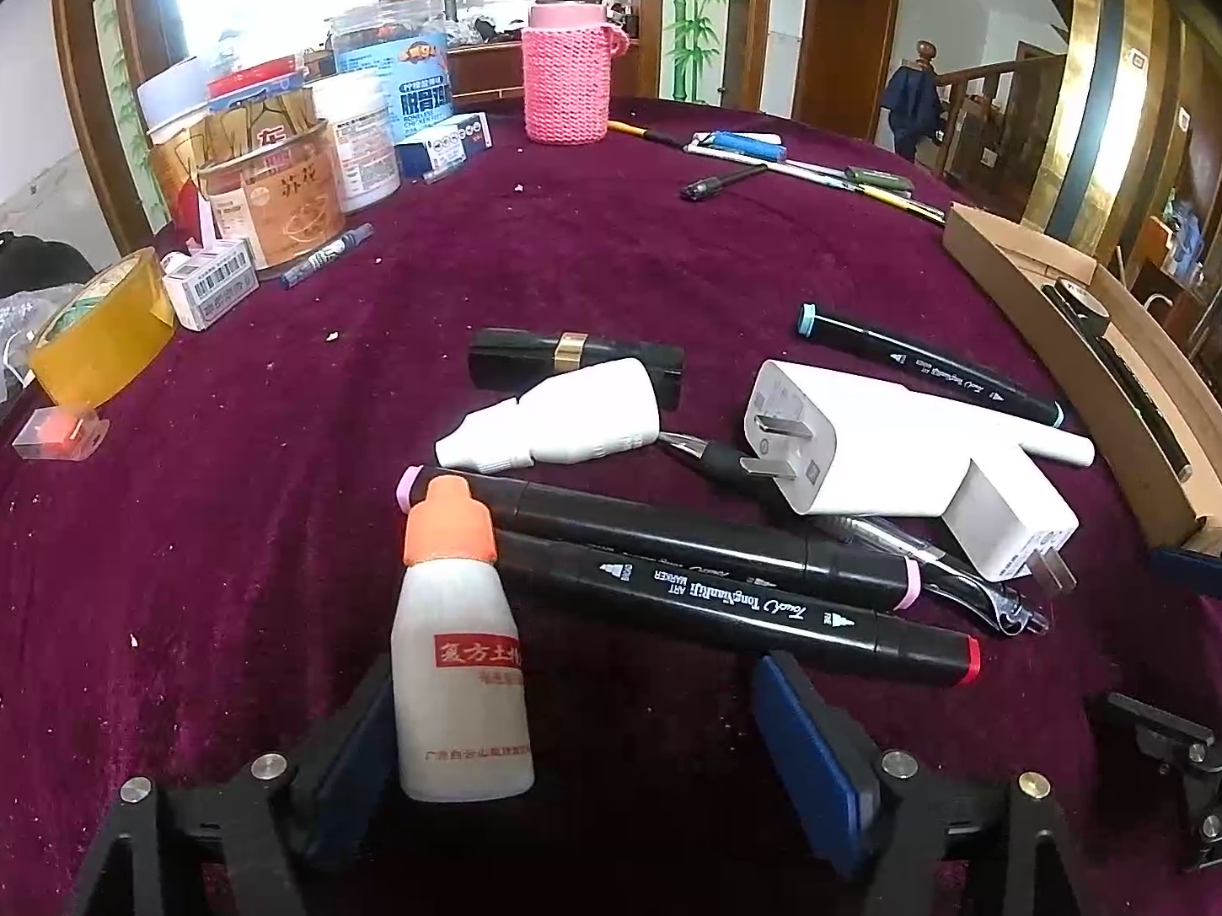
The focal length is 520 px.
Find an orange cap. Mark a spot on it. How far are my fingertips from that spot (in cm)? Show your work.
Where the fingertips would meet: at (581, 654), depth ≈ 13.1 cm
Orange cap: at (447, 526), depth ≈ 11.0 cm
Forward = object depth - fingertip depth = 11.0 - 13.1 = -2.1 cm
Right of the fingertips ≈ -2.9 cm
Down from the fingertips ≈ -3.3 cm
Distance = √(forward² + right² + down²) = √((-2.1)² + (-2.9)² + (-3.3)²) = 4.9 cm
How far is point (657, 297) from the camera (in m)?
0.213
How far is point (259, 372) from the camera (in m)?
0.190
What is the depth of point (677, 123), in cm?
44.0
